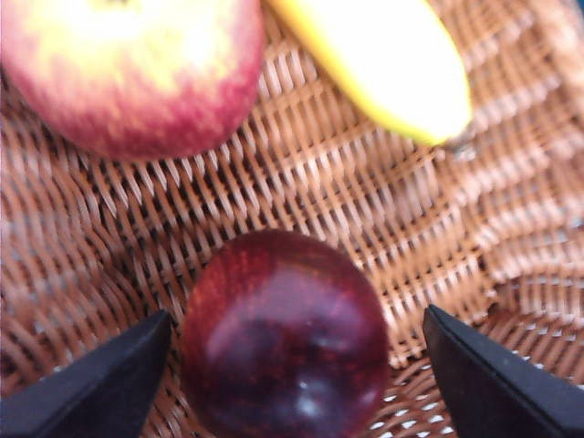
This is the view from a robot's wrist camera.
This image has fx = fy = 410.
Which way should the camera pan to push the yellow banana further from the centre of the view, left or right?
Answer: left
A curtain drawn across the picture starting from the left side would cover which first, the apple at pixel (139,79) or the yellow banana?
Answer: the apple
